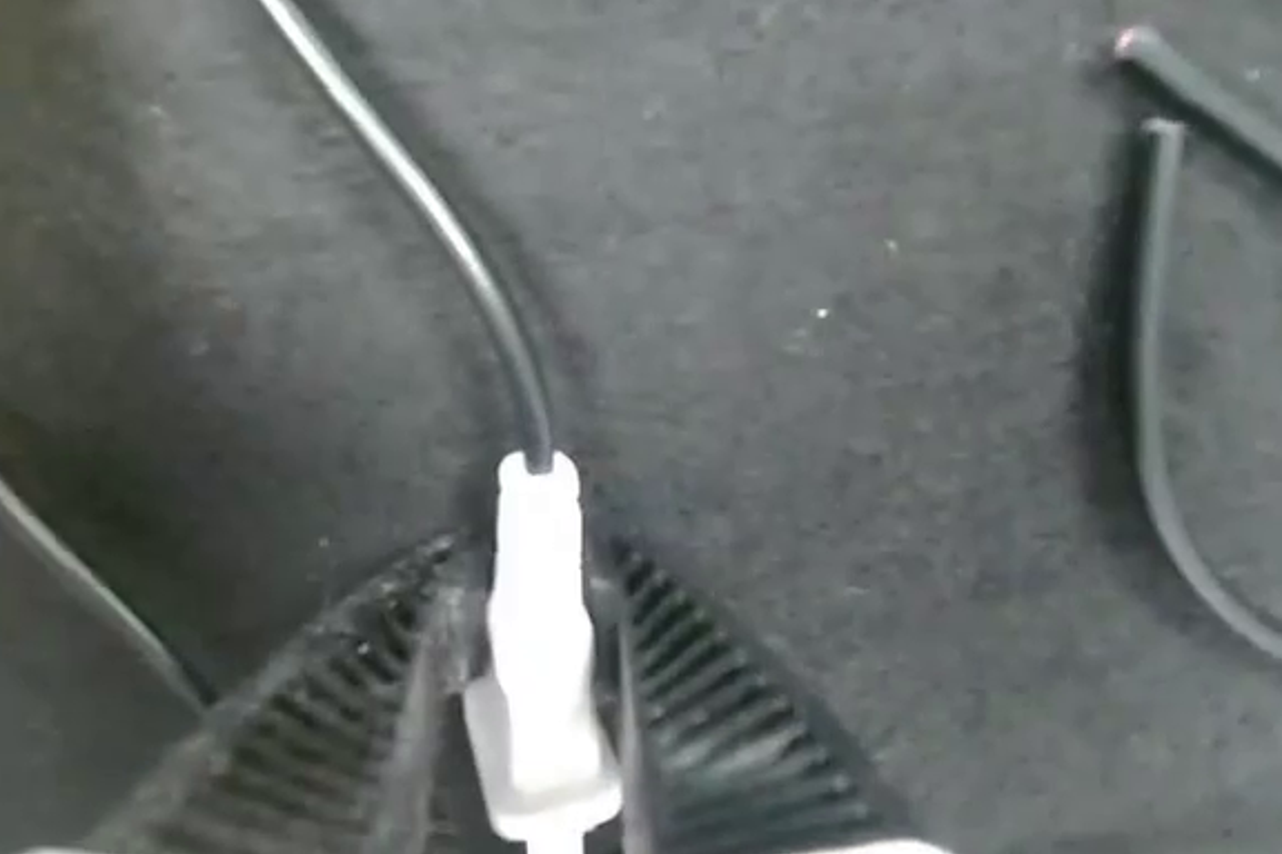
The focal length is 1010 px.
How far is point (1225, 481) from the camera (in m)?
0.12
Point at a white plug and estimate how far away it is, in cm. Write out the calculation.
Pixel: (541, 750)
Edge pixels: (473, 683), (592, 667)
Size in pixels = sqrt((592 - 473)^2 + (683 - 667)^2) = 120 px
Real size: about 1.4 cm
Distance = focal length * real size / size in pixels = 1010 * 1.4 / 120 = 11.8 cm
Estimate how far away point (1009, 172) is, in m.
0.11
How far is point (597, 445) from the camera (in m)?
0.12
